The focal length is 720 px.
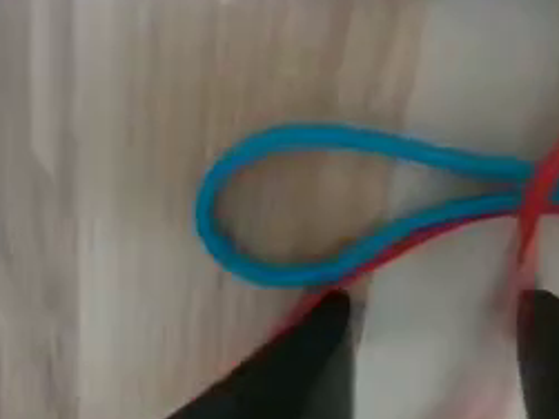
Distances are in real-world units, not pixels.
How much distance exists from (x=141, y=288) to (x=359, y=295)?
30mm

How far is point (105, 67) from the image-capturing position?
0.09 meters

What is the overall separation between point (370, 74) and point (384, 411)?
55mm

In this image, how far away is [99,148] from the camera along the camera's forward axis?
9.4cm

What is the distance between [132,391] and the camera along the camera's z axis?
0.11 metres

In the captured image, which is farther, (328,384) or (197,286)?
(197,286)

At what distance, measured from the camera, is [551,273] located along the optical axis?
0.322ft

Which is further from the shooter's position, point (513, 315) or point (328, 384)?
point (513, 315)

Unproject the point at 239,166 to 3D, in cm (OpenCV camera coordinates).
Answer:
(-0.5, -0.5, 9.0)

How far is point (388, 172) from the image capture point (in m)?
0.09

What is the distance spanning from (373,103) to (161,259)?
35 millimetres

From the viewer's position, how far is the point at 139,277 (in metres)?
0.10

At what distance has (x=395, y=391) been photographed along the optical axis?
0.11m

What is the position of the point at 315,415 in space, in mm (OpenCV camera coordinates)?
(4, 20, 71)

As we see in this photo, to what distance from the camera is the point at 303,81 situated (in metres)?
0.09

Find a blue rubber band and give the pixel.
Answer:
(419, 172)
